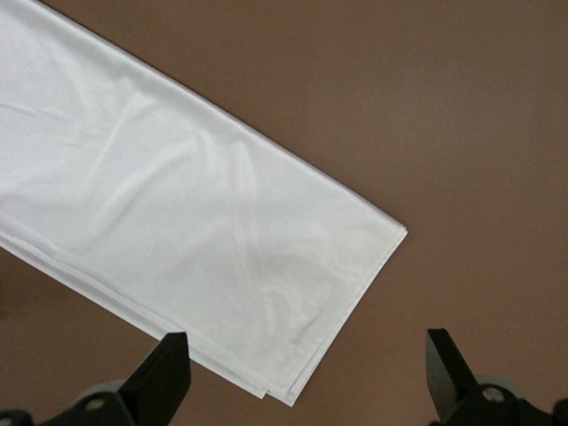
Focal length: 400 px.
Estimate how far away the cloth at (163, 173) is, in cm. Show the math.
Real size: about 35.5 cm
Endpoints: (90, 298), (206, 101)
Apparent size = sqrt((206 - 90)^2 + (298 - 101)^2) = 229 px
Depth = focal length * real size / apparent size = 400 * 35.5 / 229 = 62.0 cm
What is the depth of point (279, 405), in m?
0.63
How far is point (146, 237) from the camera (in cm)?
61.2
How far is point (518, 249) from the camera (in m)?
0.60
